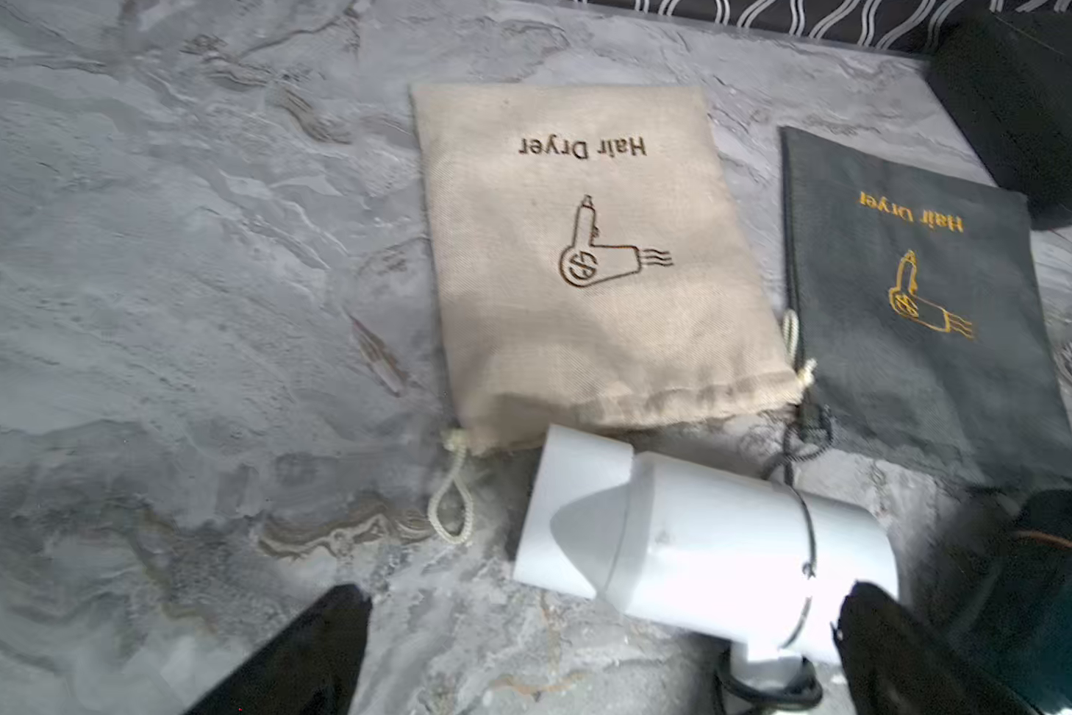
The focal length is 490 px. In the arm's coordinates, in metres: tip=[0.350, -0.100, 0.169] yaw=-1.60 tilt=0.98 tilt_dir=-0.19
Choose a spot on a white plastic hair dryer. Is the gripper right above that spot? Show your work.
White plastic hair dryer: pixel (729, 556)
Spot straight below the gripper: (531, 618)
Gap right in the picture ≈ 0.071 m
Gap up in the picture ≈ 0.021 m
Picture right, in the arm's axes = (cos(yaw), sin(yaw)) = (cos(-1.60), sin(-1.60)) = (-0.029, -1.000)
Picture up, in the arm's axes = (-sin(yaw), cos(yaw)) = (1.000, -0.029)
Move = gap right · picture right + gap up · picture up = 0.071 · (-0.029, -1.000) + 0.021 · (1.000, -0.029) = (0.019, -0.072) m
Goal = tip + move = (0.350, -0.100) + (0.019, -0.072) = (0.369, -0.172) m
Distance to move = √(0.019² + (-0.072)²) = 0.074 m
Lined up (within 0.02 m)? 0.074 ≥ 0.02, so no
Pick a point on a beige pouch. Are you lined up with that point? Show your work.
Beige pouch: pixel (606, 311)
Spot straight below the gripper: (531, 618)
Gap right in the picture ≈ 0.033 m
Gap up in the picture ≈ 0.156 m
Picture right, in the arm's axes = (cos(yaw), sin(yaw)) = (cos(-1.60), sin(-1.60)) = (-0.029, -1.000)
Picture up, in the arm's axes = (-sin(yaw), cos(yaw)) = (1.000, -0.029)
Move = gap right · picture right + gap up · picture up = 0.033 · (-0.029, -1.000) + 0.156 · (1.000, -0.029) = (0.155, -0.038) m
Goal = tip + move = (0.350, -0.100) + (0.155, -0.038) = (0.505, -0.138) m
Distance to move = √(0.155² + (-0.038)²) = 0.160 m
Lined up (within 0.02 m)? 0.160 ≥ 0.02, so no
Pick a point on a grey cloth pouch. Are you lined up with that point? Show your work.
Grey cloth pouch: pixel (915, 293)
Spot straight below the gripper: (531, 618)
Gap right in the picture ≈ 0.272 m
Gap up in the picture ≈ 0.202 m
Picture right, in the arm's axes = (cos(yaw), sin(yaw)) = (cos(-1.60), sin(-1.60)) = (-0.029, -1.000)
Picture up, in the arm's axes = (-sin(yaw), cos(yaw)) = (1.000, -0.029)
Move = gap right · picture right + gap up · picture up = 0.272 · (-0.029, -1.000) + 0.202 · (1.000, -0.029) = (0.194, -0.278) m
Goal = tip + move = (0.350, -0.100) + (0.194, -0.278) = (0.544, -0.378) m
Distance to move = √(0.194² + (-0.278)²) = 0.339 m
Lined up (within 0.02 m)? 0.339 ≥ 0.02, so no
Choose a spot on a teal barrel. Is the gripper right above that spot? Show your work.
Teal barrel: pixel (1062, 621)
Spot straight below the gripper: (531, 618)
Gap right in the picture ≈ 0.235 m
Gap up in the picture ≈ -0.001 m
Picture right, in the arm's axes = (cos(yaw), sin(yaw)) = (cos(-1.60), sin(-1.60)) = (-0.029, -1.000)
Picture up, in the arm's axes = (-sin(yaw), cos(yaw)) = (1.000, -0.029)
Move = gap right · picture right + gap up · picture up = 0.235 · (-0.029, -1.000) + (-0.001) · (1.000, -0.029) = (-0.008, -0.235) m
Goal = tip + move = (0.350, -0.100) + (-0.008, -0.235) = (0.342, -0.335) m
Distance to move = √((-0.008)² + (-0.235)²) = 0.235 m
Lined up (within 0.02 m)? 0.235 ≥ 0.02, so no
